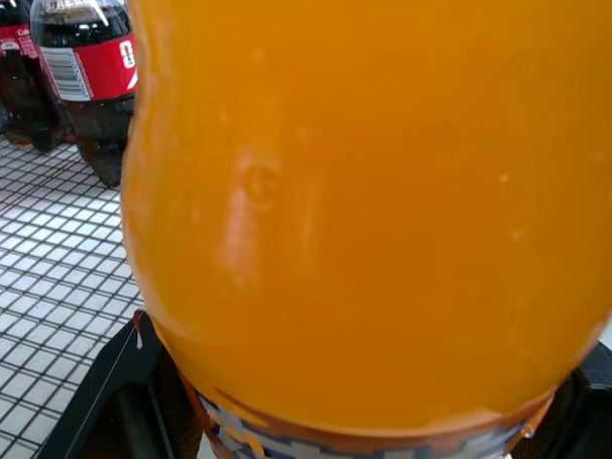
Input: the spot at pixel x=15, y=256 or the spot at pixel x=571, y=411 nearer to camera
(A) the spot at pixel x=571, y=411
(B) the spot at pixel x=15, y=256
Output: (A) the spot at pixel x=571, y=411
Input: Does the gap between the lens and the spot at pixel x=382, y=271 exceed 0.03 meters?
(A) No
(B) Yes
Output: (B) Yes
Input: in the picture how much farther away the spot at pixel x=90, y=65 is than the spot at pixel x=549, y=451
(A) 0.169 meters
(B) 0.116 meters
(C) 0.054 meters
(D) 0.079 meters
Output: (A) 0.169 meters
Input: 0.1 meters: is the bottle at pixel x=365, y=193 farther than that from the camera?
(A) Yes
(B) No
Output: (B) No
Input: How far would I have to move to get from the spot at pixel x=382, y=271 to the spot at pixel x=111, y=112 in a straight line?
(A) 0.152 meters
(B) 0.259 meters
Output: (B) 0.259 meters
